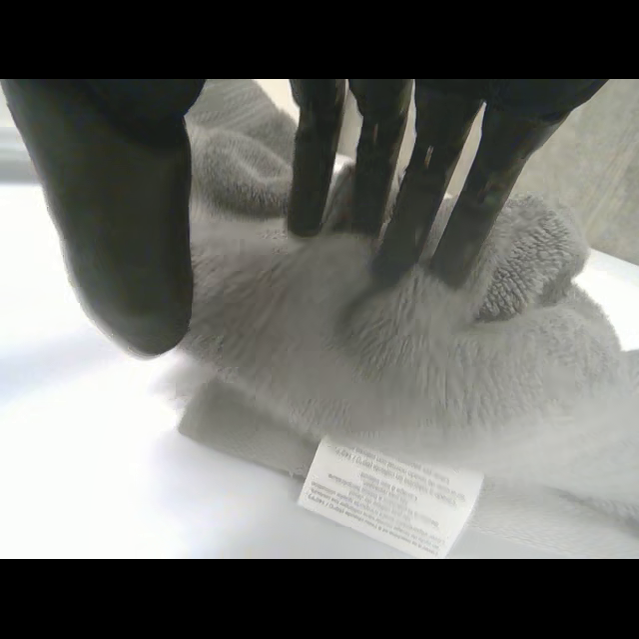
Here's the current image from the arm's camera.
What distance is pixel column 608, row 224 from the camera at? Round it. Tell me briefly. 23 inches or so.
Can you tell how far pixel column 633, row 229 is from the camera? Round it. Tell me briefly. Estimated at 23 inches.
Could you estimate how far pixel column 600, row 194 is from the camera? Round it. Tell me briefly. Close to 23 inches.
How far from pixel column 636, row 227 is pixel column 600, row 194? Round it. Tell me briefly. Estimated: 3 inches.
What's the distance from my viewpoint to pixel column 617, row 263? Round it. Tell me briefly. Roughly 22 inches from the viewpoint.
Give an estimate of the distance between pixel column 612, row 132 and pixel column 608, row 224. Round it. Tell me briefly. Roughly 5 inches in a straight line.
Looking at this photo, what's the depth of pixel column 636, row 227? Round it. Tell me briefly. The depth is 23 inches.
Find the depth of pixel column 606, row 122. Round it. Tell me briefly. Approximately 23 inches.
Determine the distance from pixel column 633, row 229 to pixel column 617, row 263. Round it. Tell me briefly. It comes to 2 inches.
